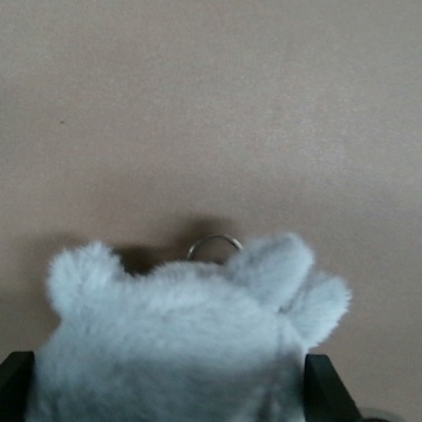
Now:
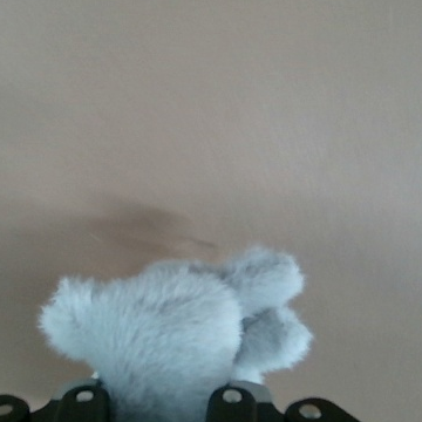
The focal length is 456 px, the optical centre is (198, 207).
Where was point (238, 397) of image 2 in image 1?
on the gripper
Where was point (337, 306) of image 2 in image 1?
[325, 224]
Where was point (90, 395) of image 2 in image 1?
on the gripper
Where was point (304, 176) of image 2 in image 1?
[270, 51]
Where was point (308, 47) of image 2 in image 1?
out of view
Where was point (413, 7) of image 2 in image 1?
out of view
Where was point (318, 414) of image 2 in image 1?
on the gripper
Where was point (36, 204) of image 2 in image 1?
out of view
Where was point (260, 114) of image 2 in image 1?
out of view
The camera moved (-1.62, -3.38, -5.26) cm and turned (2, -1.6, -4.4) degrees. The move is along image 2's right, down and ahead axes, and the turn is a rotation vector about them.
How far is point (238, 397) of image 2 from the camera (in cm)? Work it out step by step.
In image 1: it moves with the camera, so can't triangulate
Depth by eye ≈ 11.9 cm
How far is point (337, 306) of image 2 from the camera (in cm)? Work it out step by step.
In image 1: (325, 224)
Lens distortion: small
Corrected for the turn = (325, 224) rotated by (-2, 1.6, 4.4) degrees = (337, 250)
Disparity in y = 250 - 306 = -56 px
Pixels from centre = 250 - 207 = 43 px
Depth = (focal length × move down - pixels from centre × move ahead) / disparity = (456 × (-3.38) - 43 × (-5.26)) / (-56) = (-1541.28 - (-226.18)) / (-56) = -1315.1 / (-56) = 23.5 cm
